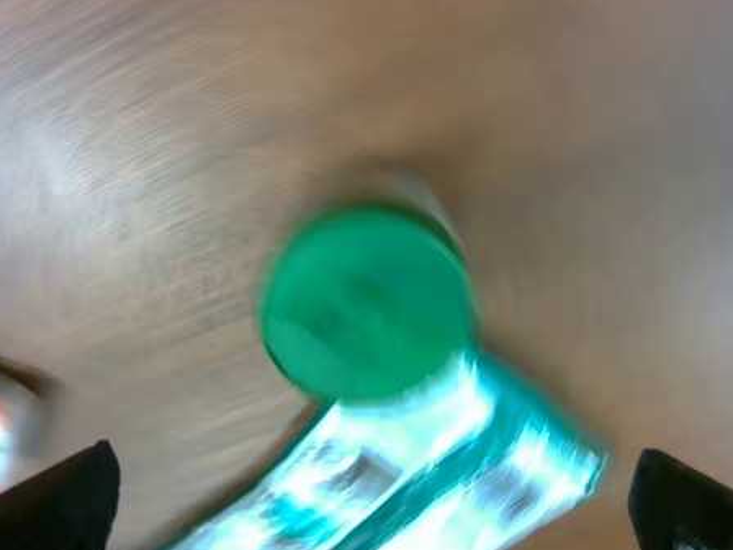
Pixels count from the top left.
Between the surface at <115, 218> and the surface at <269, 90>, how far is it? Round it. 9 centimeters
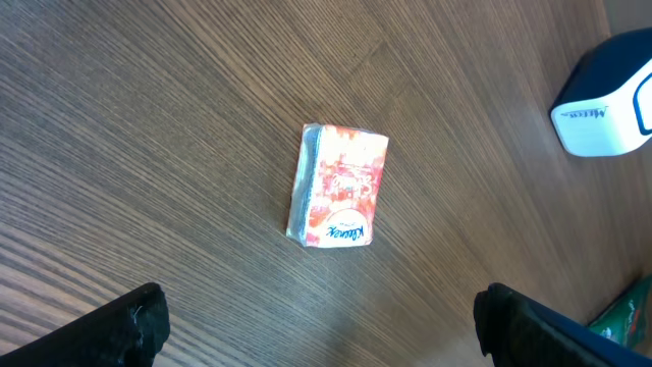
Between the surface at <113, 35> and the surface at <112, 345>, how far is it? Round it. 14 centimeters
